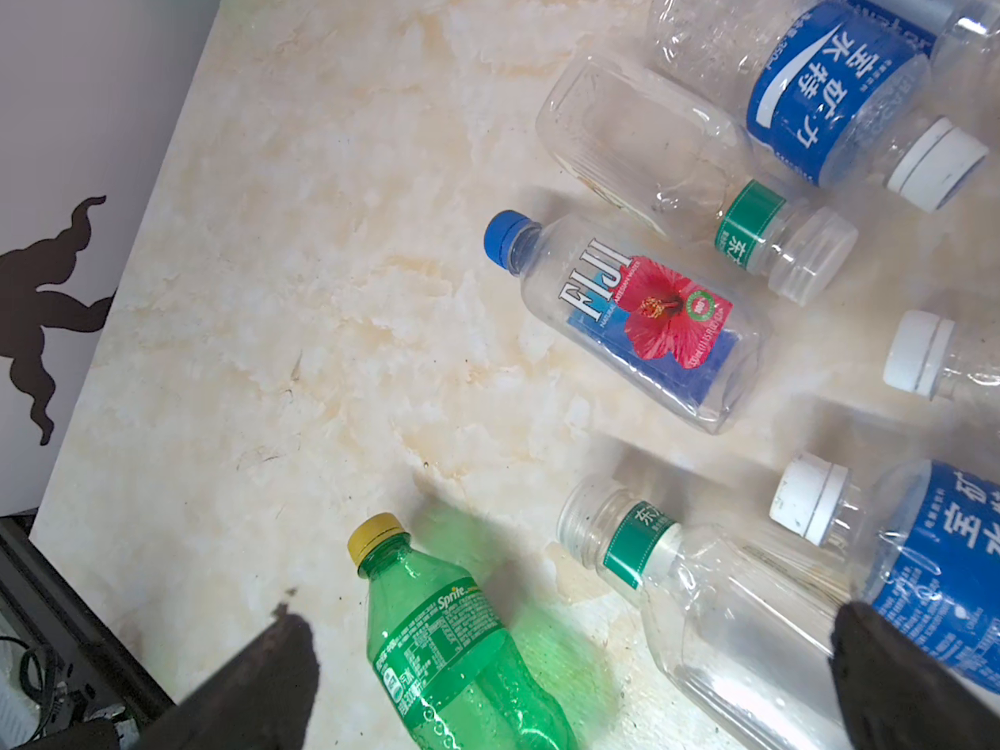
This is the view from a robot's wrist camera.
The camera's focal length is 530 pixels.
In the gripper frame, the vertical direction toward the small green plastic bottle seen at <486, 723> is down.
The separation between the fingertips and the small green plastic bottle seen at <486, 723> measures 0.191 metres.
